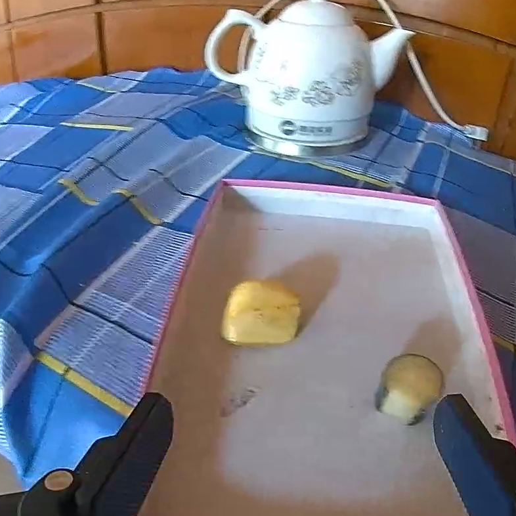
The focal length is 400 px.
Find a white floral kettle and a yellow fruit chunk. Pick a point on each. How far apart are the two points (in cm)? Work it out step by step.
White floral kettle: at (314, 74), depth ≈ 37.1 cm
Yellow fruit chunk: at (263, 311), depth ≈ 23.1 cm
Difference across the image ≈ 23.4 cm
Depth difference = 37.1 − 23.1 = 14.0 cm
Straight-line distance = √(difference across the image² + depth difference²) = √(23.4² + 14.0²) = 27.3 cm
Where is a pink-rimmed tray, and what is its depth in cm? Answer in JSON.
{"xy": [292, 501], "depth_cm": 17.6}
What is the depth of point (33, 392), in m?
0.206
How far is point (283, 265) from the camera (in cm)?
29.5
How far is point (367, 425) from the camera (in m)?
0.208
